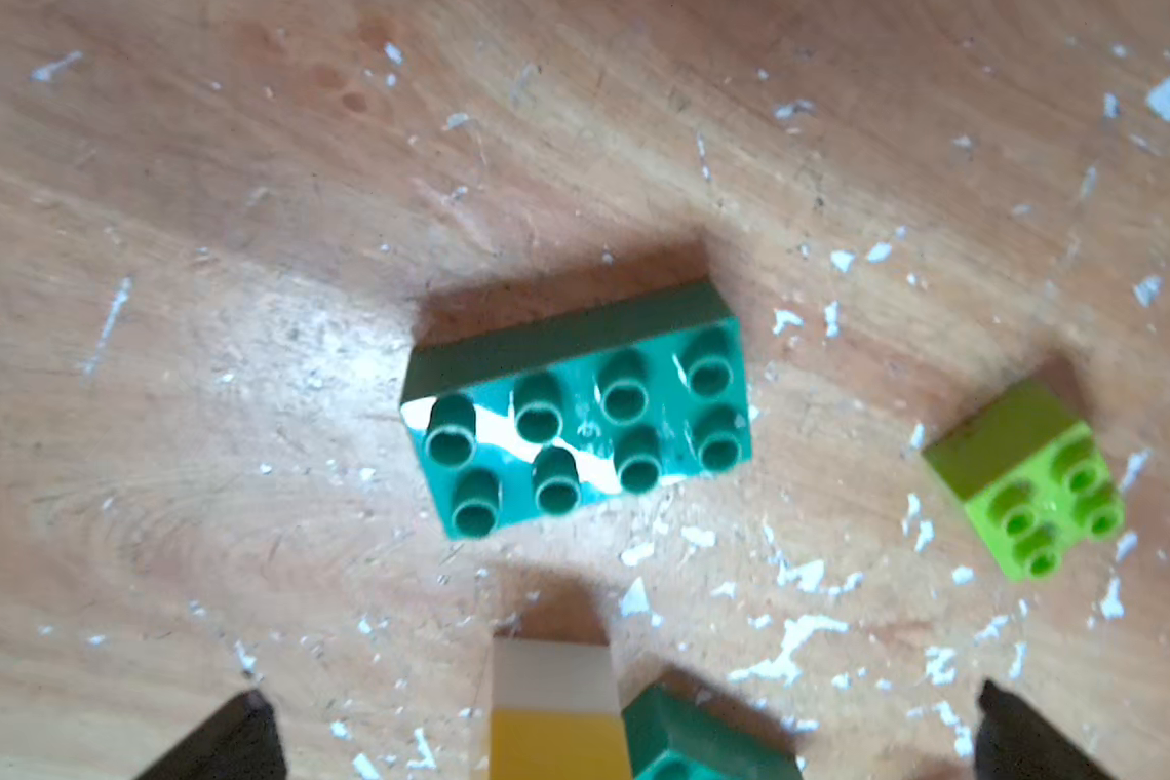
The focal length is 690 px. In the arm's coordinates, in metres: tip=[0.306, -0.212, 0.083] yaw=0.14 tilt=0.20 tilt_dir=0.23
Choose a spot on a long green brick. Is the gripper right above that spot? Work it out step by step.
Long green brick: pixel (574, 421)
Spot straight below the gripper: (571, 507)
Error right in the image ~ 0.002 m
Error up in the image ~ 0.016 m
Image right, in the arm's axes = (cos(yaw), sin(yaw)) = (cos(0.14), sin(0.14)) = (0.990, 0.140)
Image up, in the arm's axes = (-sin(yaw), cos(yaw)) = (-0.140, 0.990)
Move = error right * image right + error up * image up = 0.002 * (0.990, 0.140) + 0.016 * (-0.140, 0.990) = (0.000, 0.016) m
New position = tip + move = (0.306, -0.212) + (0.000, 0.016) = (0.306, -0.196) m
Distance to move = sqrt(0.000**2 + 0.016**2) = 0.016 m
Lined up (within 0.02 m)? 0.016 < 0.02, so yes
